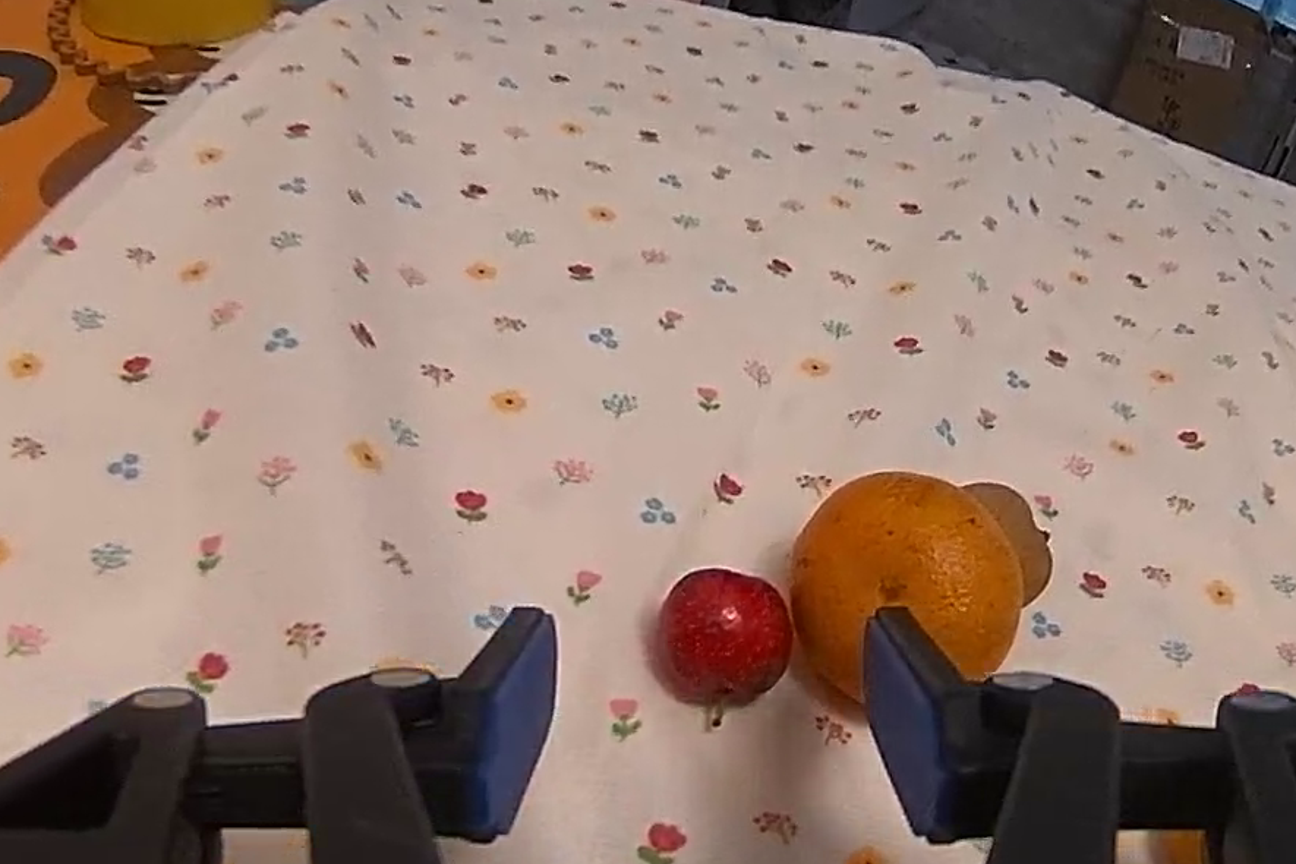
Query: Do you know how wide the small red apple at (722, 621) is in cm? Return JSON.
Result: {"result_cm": 2.3}
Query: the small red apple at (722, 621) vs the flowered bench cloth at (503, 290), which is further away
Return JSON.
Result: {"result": "flowered bench cloth"}
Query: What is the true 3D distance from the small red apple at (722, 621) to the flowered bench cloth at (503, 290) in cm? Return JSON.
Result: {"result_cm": 12.1}
